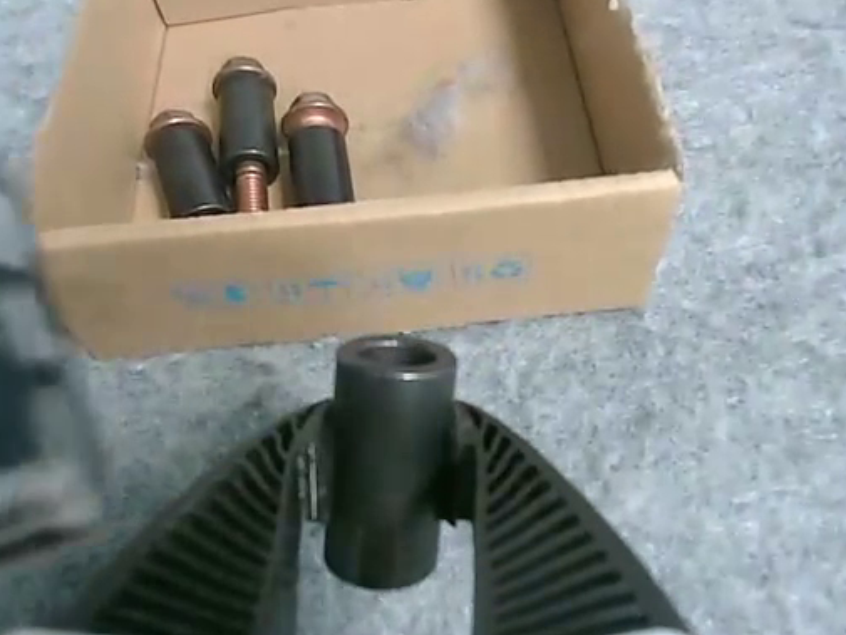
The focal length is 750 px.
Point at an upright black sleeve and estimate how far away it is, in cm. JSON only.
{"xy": [391, 454], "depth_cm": 11.5}
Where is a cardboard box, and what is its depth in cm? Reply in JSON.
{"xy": [361, 280], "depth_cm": 18.3}
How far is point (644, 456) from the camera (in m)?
0.18
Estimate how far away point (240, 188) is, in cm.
22.5
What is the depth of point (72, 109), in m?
0.20
